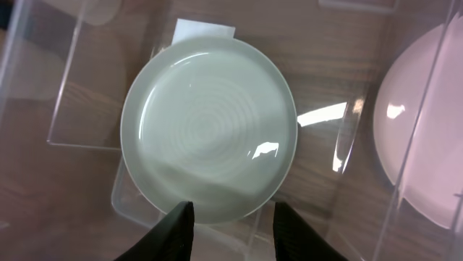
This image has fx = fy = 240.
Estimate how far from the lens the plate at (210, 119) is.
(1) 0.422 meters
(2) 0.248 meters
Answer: 2
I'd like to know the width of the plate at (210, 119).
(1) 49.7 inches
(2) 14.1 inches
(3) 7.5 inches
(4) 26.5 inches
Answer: 3
